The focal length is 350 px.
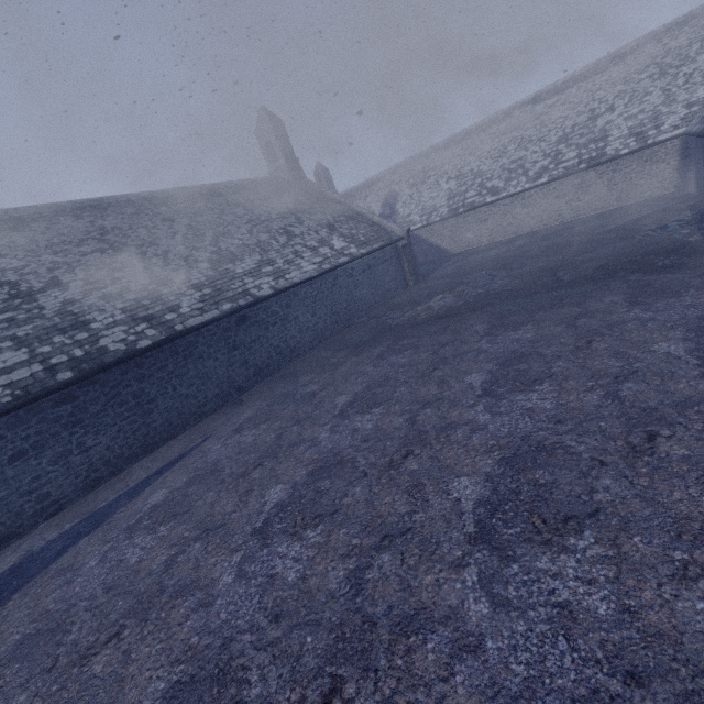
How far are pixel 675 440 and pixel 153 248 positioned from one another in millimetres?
16010

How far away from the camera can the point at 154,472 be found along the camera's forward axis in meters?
9.03

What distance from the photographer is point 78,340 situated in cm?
987

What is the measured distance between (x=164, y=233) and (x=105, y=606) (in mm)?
13639

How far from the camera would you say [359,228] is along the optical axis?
20.3 m

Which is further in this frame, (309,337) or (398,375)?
(309,337)

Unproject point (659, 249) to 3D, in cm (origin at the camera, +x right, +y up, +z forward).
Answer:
(998, 334, 1142)

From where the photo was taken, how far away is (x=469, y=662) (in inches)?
118

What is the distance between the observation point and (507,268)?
649 inches

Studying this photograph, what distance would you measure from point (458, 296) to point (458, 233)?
15.3 metres

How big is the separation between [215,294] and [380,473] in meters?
9.79

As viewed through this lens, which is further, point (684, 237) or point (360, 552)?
point (684, 237)

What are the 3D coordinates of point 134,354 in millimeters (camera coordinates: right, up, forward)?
(-6220, -79, 10078)

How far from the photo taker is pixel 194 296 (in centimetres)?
1243

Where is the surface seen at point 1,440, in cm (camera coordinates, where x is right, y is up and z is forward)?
(-806, -204, 810)

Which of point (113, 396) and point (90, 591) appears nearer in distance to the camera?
point (90, 591)

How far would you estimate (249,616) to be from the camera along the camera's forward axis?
4.17 m

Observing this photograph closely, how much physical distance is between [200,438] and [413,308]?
10.1 metres

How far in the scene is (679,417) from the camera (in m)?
4.68

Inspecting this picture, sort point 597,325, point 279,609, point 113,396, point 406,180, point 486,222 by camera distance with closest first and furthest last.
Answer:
point 279,609
point 597,325
point 113,396
point 486,222
point 406,180

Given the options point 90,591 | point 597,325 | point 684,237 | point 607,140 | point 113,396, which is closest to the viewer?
point 90,591

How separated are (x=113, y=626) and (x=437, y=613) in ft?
14.5

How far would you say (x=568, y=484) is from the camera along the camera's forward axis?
170 inches
